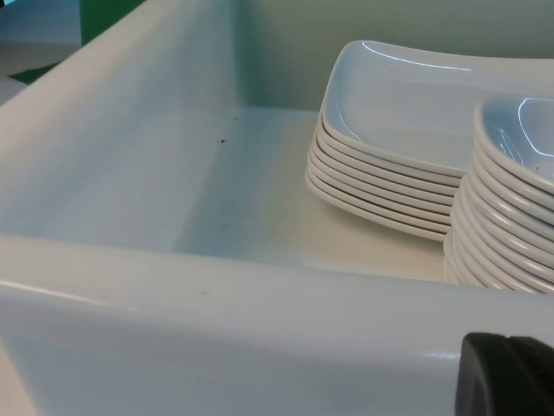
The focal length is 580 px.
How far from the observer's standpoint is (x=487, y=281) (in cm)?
26.4

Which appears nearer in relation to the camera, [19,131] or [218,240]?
[19,131]

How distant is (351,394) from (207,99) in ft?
1.160

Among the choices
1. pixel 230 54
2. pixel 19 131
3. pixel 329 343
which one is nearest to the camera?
pixel 329 343

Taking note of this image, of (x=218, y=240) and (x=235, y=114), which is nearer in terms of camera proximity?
(x=218, y=240)

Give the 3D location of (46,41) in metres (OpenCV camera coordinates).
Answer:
(-0.301, -0.217, 0.775)

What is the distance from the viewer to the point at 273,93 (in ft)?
1.954

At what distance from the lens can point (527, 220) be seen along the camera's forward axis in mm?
241

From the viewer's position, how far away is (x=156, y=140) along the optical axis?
0.351 m

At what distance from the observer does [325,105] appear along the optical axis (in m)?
0.405

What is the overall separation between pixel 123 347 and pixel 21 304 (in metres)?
0.029

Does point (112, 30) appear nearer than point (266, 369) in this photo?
No

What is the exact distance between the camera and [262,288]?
0.490 ft

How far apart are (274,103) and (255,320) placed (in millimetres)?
476

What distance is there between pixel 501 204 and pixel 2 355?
26.0 centimetres

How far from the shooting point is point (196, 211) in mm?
422

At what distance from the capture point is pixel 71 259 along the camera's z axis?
160 millimetres

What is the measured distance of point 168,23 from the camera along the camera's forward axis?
36.8cm

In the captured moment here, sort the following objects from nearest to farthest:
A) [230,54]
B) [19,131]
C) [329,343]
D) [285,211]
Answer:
[329,343] → [19,131] → [285,211] → [230,54]

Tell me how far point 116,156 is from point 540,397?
244 mm

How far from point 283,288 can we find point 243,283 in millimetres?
11

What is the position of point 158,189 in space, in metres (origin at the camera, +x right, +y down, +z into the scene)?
(-0.072, -0.011, 0.356)

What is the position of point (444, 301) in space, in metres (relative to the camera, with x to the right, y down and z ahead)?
(0.042, 0.023, 0.145)
